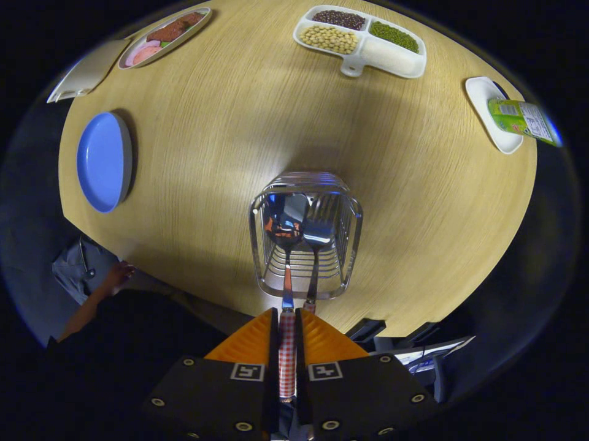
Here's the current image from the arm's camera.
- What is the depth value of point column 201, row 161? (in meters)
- 0.224 meters.
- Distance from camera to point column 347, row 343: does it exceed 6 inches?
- Nope.
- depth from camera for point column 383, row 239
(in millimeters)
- 240 millimeters.
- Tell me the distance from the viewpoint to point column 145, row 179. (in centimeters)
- 24.4 centimeters.
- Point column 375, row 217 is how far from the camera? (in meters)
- 0.228 meters.
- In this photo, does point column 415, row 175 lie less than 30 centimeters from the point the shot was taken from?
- Yep.
